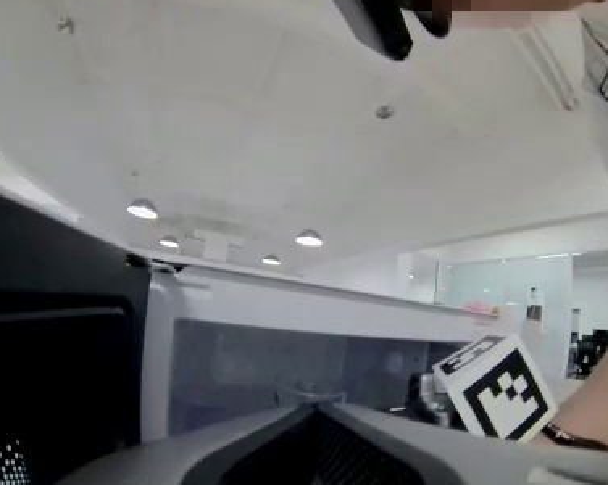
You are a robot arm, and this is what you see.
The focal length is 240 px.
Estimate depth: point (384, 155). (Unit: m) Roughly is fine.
About 3.77 metres.
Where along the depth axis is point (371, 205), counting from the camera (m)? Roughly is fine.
It's 5.03 metres away.
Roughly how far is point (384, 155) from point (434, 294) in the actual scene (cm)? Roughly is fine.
Around 302 centimetres.
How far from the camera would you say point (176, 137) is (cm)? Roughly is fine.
About 388 centimetres.
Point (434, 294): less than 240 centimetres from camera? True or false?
False.
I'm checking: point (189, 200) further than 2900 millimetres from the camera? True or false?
True.
